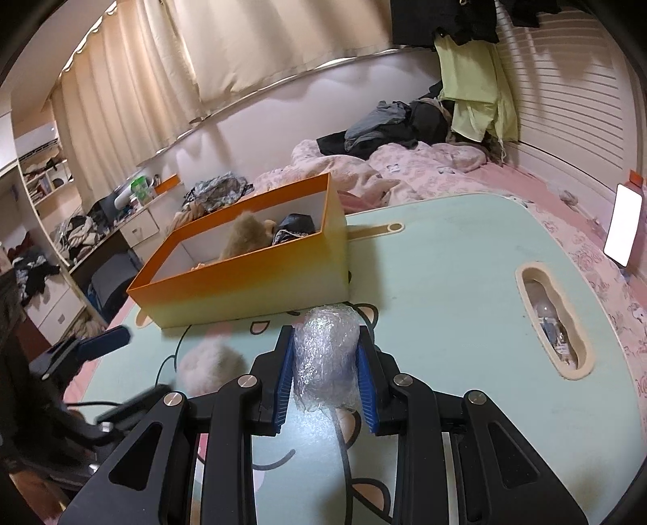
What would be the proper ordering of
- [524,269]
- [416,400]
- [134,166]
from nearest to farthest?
[416,400] < [524,269] < [134,166]

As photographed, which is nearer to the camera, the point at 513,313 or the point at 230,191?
the point at 513,313

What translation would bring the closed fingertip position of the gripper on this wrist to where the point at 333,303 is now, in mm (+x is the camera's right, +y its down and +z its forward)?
(8, -10, 69)

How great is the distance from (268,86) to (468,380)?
1497 millimetres

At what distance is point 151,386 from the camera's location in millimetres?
188

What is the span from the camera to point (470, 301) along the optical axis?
0.505 feet

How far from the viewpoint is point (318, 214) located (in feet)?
0.911

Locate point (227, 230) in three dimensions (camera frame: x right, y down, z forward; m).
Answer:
(-0.121, -0.052, 0.301)

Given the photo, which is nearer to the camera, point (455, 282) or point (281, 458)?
point (281, 458)

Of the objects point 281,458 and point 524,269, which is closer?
point 281,458

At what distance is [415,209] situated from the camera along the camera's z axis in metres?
0.268

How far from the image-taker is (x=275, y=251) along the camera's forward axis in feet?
0.541

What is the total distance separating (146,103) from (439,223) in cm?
182.6

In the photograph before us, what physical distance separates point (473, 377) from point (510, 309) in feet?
0.194

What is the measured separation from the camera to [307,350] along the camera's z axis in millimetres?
98

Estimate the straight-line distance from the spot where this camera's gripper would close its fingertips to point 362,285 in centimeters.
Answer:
8.6

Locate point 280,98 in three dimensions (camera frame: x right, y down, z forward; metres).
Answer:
(-0.235, -0.969, 1.143)

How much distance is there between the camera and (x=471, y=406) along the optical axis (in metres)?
0.058

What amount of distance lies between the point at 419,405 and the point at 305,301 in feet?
0.471

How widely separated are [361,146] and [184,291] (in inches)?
37.31

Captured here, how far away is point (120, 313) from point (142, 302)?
948mm

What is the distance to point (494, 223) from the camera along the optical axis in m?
0.204

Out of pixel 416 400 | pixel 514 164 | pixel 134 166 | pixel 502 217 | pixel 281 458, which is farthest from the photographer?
pixel 134 166

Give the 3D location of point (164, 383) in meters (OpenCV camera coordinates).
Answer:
(-0.151, 0.108, 0.186)

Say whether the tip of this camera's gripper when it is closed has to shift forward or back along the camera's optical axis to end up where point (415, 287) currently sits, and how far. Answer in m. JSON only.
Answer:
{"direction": "forward", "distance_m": 0.055}

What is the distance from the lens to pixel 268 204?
0.276m

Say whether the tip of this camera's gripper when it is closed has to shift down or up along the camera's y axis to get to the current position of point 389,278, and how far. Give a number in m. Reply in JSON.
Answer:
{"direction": "up", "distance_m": 0.030}
